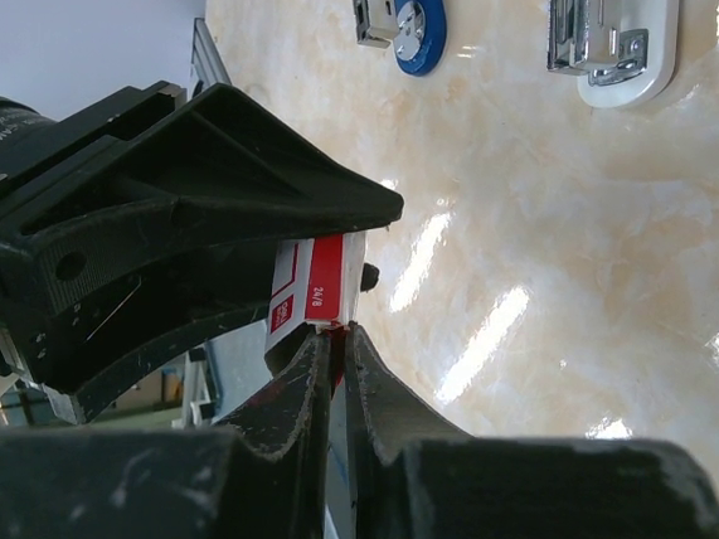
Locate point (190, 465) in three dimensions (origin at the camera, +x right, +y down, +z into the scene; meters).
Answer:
(-0.011, 0.013, 0.032)

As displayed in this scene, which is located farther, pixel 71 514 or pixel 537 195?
pixel 537 195

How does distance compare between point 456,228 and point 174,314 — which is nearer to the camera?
point 174,314

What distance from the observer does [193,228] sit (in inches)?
5.50

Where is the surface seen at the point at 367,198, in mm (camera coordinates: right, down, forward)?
(3, -25, 173)

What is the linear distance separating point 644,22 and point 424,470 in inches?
6.37

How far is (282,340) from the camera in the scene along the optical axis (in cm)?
14.1

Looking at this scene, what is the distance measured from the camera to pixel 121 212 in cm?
12.0

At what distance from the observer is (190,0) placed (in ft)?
2.454

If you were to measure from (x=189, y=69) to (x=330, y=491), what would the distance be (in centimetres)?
71.5

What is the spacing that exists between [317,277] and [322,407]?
6.4 centimetres

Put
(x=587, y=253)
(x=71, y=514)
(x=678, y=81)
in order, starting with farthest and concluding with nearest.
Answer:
(x=587, y=253) > (x=678, y=81) > (x=71, y=514)

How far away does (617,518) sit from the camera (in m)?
0.031

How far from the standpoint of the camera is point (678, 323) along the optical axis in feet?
0.507

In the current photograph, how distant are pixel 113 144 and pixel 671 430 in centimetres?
19.2

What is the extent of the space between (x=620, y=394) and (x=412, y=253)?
13.7 centimetres

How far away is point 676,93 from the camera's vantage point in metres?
0.149

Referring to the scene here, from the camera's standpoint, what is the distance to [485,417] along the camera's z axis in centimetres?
24.1

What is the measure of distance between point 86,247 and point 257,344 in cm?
48.5

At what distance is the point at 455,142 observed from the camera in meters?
0.243

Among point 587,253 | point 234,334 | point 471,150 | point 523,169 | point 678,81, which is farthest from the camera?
point 234,334

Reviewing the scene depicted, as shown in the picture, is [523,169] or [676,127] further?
[523,169]

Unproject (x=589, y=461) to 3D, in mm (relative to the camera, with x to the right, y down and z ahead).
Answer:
(16, 13, 33)
